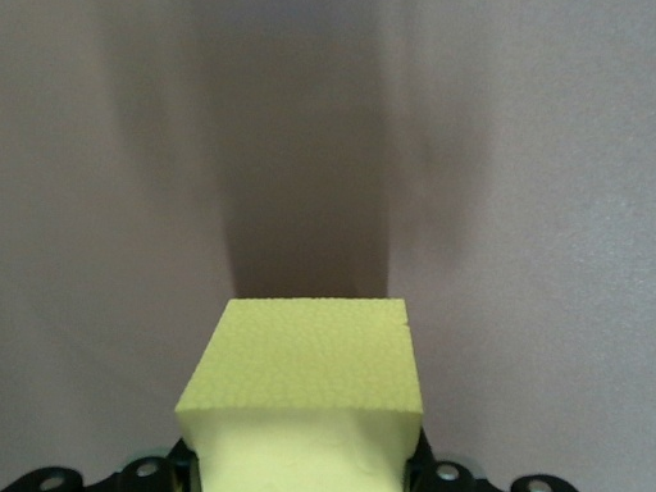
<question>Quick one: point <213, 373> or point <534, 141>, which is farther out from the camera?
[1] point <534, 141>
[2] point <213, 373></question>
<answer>1</answer>
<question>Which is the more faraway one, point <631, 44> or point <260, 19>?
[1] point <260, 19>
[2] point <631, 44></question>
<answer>1</answer>
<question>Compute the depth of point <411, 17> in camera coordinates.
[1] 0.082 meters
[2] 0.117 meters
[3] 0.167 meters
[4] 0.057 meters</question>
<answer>3</answer>
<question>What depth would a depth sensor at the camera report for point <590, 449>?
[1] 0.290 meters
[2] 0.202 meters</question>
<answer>2</answer>
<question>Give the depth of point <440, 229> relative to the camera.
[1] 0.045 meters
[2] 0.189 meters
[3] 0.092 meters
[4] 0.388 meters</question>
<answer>2</answer>
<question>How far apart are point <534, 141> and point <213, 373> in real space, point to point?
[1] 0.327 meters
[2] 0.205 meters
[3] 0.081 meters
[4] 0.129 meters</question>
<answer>4</answer>
